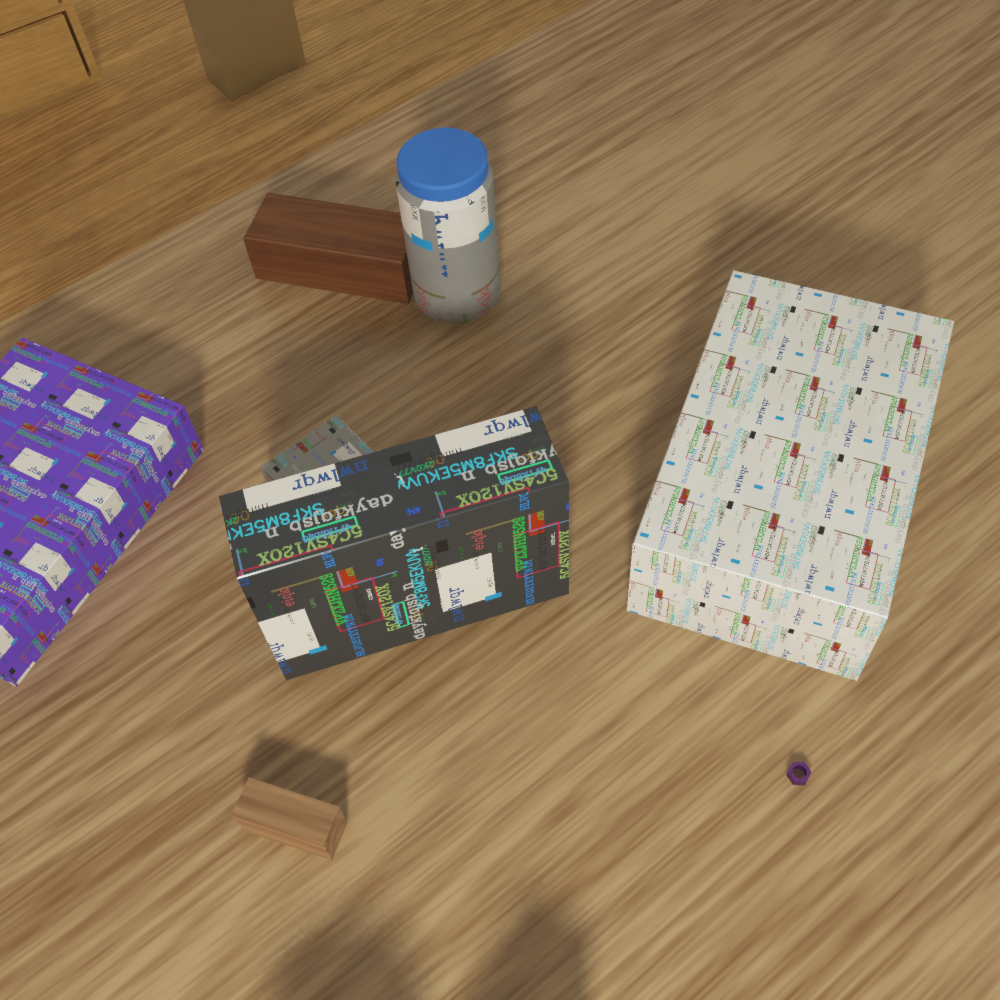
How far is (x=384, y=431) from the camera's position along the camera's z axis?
2.966 feet

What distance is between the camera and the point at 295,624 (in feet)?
2.415

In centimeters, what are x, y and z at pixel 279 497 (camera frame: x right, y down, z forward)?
(-13.3, -0.2, 70.4)

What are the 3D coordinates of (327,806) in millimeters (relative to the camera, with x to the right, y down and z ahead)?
(-105, 187, 712)

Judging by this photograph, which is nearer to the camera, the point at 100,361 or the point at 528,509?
the point at 528,509

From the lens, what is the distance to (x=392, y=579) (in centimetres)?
72.8

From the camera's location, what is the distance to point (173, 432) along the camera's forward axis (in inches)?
33.69

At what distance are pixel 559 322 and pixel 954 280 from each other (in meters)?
0.326

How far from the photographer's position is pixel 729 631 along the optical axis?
2.556ft

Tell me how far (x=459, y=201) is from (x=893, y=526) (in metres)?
0.382

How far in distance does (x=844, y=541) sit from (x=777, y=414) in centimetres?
10.4

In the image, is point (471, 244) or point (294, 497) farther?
point (471, 244)

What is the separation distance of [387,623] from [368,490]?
111 mm

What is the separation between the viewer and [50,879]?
2.384ft

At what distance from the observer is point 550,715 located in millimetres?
770

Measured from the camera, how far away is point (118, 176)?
213.7cm

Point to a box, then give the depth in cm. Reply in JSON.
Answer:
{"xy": [403, 541], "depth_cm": 69.7}

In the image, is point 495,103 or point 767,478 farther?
point 495,103
